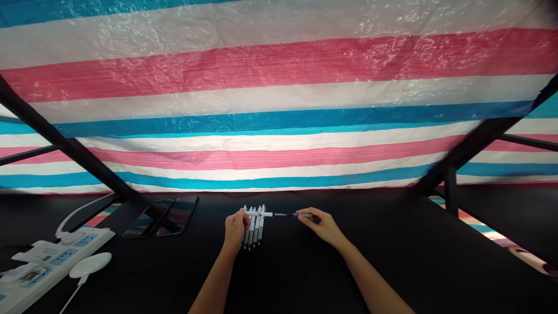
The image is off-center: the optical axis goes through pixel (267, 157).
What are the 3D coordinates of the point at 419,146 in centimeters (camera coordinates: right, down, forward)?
(42.3, -4.1, 38.3)

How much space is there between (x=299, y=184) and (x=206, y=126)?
1.202ft

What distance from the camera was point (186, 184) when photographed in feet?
1.56

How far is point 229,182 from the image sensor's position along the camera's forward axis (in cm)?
46.1

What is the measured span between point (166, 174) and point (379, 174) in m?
0.70

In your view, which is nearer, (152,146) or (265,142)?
(265,142)

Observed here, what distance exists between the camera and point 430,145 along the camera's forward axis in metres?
0.39

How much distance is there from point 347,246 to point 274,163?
0.29m

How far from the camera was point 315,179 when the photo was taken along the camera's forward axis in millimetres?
451

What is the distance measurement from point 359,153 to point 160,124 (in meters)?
0.51

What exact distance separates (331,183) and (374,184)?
0.547ft

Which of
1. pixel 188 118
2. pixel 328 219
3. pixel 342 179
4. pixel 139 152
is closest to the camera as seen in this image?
pixel 188 118

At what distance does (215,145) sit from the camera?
1.216ft

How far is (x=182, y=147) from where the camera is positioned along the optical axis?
38.0cm

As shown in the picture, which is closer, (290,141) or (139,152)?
(290,141)

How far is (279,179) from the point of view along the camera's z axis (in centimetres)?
44.9

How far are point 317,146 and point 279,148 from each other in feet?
0.31

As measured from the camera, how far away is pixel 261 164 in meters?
0.38

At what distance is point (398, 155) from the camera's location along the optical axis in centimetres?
40.0

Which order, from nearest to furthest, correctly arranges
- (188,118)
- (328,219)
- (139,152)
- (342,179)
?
(188,118)
(328,219)
(139,152)
(342,179)

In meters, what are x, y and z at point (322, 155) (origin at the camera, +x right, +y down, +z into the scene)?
(0.148, -0.005, 0.371)

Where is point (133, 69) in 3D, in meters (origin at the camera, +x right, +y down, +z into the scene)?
(-0.238, -0.206, 0.243)

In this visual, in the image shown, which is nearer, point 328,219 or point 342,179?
point 328,219
